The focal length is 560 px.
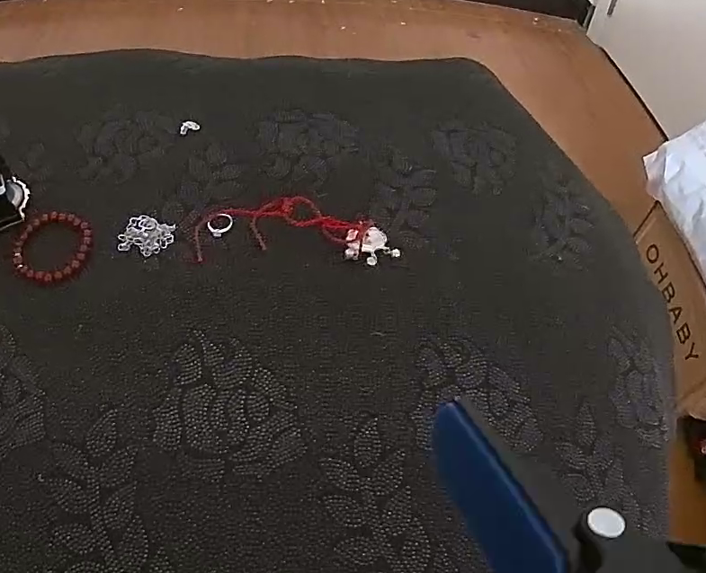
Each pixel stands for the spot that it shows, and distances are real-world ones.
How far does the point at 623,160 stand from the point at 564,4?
73.0cm

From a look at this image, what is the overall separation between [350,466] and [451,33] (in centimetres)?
148.5

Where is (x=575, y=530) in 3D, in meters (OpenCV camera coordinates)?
(0.039, 0.039, 0.080)

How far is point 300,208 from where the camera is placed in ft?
1.421

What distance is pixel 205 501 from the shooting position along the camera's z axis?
298mm

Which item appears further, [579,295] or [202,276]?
[579,295]

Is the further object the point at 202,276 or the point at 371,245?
the point at 371,245

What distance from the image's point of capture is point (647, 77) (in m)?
1.454

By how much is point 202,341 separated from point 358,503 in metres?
0.146

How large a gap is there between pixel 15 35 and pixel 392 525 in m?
1.608

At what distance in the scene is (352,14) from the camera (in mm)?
1483

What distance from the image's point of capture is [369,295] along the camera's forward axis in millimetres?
399

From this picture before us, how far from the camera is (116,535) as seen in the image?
0.897 feet

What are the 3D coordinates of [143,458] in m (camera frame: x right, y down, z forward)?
(-0.121, 0.106, 0.303)

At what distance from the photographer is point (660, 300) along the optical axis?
473mm

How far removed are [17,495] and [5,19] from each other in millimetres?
1626

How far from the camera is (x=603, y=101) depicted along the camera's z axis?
4.803ft

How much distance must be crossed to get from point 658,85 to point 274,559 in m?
1.677

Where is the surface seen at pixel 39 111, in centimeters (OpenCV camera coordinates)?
(-29.8, -17.2, 45.4)

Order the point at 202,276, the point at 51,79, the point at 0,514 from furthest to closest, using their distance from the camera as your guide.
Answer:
the point at 51,79
the point at 202,276
the point at 0,514

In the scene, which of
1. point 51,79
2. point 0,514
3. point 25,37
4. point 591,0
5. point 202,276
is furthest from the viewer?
point 591,0

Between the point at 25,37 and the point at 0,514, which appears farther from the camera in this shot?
the point at 25,37

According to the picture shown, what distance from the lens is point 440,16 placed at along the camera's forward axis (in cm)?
155.8
